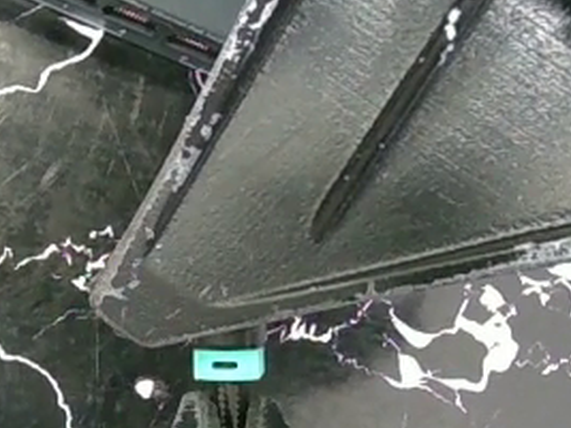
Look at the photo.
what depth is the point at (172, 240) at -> Somewhere near 0.122m.
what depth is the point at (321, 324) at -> The depth is 0.222m.
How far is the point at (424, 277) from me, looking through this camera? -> About 0.116m from the camera.
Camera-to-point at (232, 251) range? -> Close to 0.121m.
